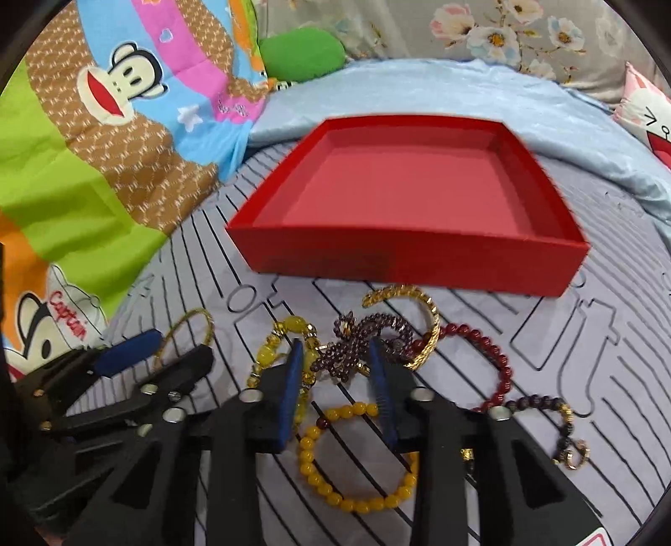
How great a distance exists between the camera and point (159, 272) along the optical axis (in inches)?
9.54

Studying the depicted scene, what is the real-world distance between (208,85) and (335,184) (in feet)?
1.406

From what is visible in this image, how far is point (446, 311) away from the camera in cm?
15.2

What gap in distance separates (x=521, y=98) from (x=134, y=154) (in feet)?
2.535

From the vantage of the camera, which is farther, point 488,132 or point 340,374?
point 488,132

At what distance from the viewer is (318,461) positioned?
0.114 metres

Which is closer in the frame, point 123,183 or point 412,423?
point 412,423

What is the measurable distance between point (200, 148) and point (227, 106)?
17.6 cm

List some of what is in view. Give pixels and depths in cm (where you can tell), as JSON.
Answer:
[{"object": "tangled purple bead bracelet", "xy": [357, 340]}, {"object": "amber bead bracelet", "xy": [357, 458]}, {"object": "chunky gold chain bangle", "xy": [424, 324]}, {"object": "empty red box", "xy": [399, 261], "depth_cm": 15.1}, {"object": "yellow stone bracelet", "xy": [273, 349]}, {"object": "dark red bead bracelet", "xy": [491, 357]}]

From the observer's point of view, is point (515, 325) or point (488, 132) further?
point (488, 132)

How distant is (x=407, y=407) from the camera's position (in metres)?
0.075

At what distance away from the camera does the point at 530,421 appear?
9.8 cm

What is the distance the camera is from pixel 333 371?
13.9cm

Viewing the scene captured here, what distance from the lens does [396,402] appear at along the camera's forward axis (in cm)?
7.8

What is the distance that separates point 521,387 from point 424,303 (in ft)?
0.269

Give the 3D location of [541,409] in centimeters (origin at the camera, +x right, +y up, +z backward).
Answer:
(11.5, -7.1, -9.9)

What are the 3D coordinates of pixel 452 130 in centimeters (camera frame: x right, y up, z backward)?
(14.6, 19.2, -26.6)

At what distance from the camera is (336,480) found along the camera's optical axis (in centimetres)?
10.6
